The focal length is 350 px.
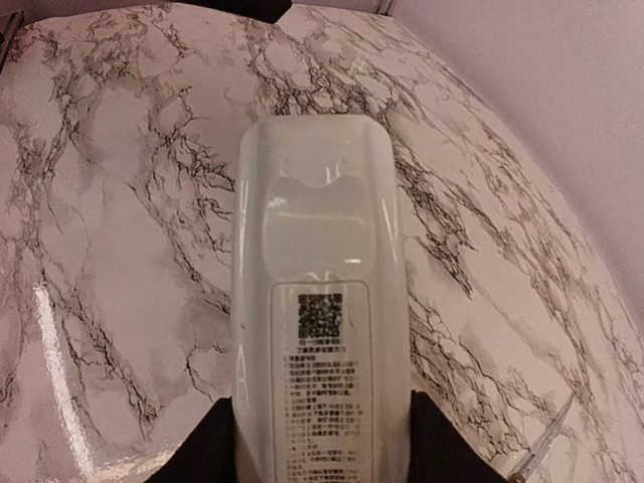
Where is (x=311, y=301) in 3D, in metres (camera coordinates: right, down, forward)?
(-0.001, 0.015, 0.083)

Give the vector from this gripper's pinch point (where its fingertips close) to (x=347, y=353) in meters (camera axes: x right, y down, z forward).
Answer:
(0.006, -0.024, -0.015)

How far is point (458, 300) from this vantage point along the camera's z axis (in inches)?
10.87

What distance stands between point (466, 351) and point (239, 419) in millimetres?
229

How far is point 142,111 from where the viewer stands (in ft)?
0.928

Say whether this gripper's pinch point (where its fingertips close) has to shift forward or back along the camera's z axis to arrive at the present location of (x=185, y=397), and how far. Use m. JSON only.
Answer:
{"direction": "forward", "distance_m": 0.085}

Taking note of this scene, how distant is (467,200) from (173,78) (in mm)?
341

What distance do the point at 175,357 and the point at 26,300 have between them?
11.1cm

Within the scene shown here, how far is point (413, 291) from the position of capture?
0.877ft

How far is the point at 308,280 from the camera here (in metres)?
0.085

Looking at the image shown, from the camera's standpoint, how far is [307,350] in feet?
0.260

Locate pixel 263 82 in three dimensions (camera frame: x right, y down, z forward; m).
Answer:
(-0.057, -0.174, 0.356)

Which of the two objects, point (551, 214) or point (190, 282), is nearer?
point (190, 282)

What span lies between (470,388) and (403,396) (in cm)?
20.1

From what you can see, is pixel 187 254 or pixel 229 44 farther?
pixel 229 44

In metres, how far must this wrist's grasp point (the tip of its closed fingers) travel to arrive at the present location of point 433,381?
0.169

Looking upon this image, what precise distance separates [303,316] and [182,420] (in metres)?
0.144

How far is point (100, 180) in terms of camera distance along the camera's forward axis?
0.233 metres

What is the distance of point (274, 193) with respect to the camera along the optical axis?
0.304 feet

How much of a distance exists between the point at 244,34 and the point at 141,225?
325 mm

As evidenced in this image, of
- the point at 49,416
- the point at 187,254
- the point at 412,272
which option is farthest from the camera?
the point at 412,272

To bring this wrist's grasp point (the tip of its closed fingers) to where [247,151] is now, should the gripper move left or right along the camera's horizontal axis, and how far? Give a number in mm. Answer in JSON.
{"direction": "left", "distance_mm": 22}

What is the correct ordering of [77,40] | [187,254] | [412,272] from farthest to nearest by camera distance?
[77,40] > [412,272] > [187,254]

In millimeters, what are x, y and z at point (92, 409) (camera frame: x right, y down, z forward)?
(-129, 98, 155)

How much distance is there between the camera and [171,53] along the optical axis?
0.343m

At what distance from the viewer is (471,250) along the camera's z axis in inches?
12.36

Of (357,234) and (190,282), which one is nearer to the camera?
(357,234)
